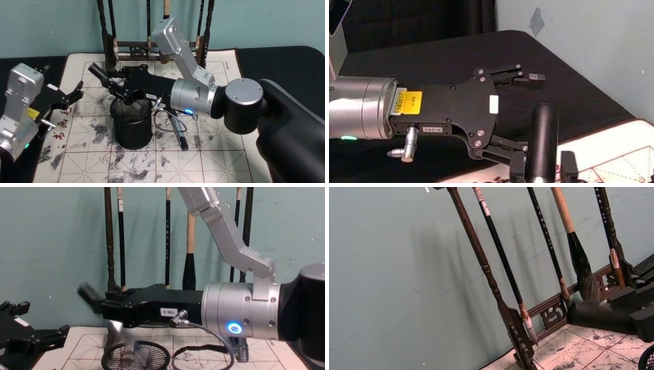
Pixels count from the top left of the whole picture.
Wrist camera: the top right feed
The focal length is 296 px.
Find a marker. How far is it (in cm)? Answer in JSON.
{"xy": [543, 136], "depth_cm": 16.4}
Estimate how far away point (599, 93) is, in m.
0.528
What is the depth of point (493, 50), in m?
0.672
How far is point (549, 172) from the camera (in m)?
0.158
